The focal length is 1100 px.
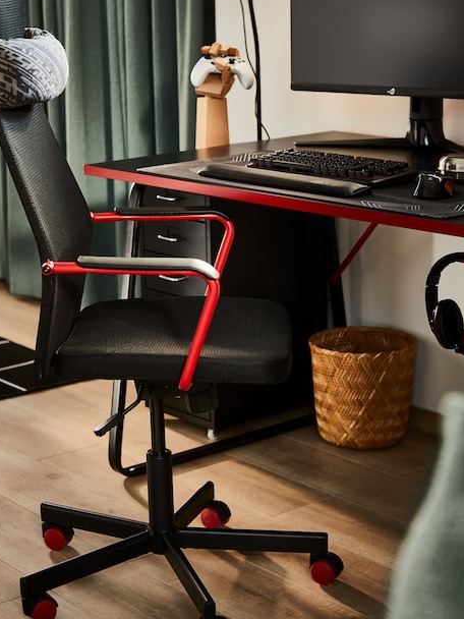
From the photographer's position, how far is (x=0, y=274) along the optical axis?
4.50 metres

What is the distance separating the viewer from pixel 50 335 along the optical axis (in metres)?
1.86

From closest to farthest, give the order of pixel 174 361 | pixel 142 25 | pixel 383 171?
pixel 174 361 < pixel 383 171 < pixel 142 25

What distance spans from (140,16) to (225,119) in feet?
2.50

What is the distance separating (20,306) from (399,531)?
2.25 metres

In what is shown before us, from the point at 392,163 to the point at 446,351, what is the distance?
2.38ft

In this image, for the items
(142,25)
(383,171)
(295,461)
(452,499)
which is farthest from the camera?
(142,25)

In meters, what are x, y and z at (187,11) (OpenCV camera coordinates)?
(-0.13, -0.90, 3.29)

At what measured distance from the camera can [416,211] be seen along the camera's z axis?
1986 millimetres

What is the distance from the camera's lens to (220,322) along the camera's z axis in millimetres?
2015

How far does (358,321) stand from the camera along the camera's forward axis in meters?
3.11

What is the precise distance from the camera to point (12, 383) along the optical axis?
332 centimetres

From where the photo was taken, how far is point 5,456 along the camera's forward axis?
277 centimetres

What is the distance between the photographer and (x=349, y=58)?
8.65 ft

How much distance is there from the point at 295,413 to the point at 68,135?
146cm

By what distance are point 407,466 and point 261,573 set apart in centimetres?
65

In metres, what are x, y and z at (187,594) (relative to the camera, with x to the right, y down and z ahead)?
(-0.08, 0.53, 2.05)

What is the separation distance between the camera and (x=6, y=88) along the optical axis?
176 centimetres

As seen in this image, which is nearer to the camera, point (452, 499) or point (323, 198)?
point (452, 499)

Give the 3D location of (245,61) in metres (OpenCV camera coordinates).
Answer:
(0.04, -0.70, 3.07)

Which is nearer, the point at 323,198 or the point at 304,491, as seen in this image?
the point at 323,198

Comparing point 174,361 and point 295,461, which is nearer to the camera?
point 174,361

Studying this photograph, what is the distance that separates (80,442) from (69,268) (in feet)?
3.73
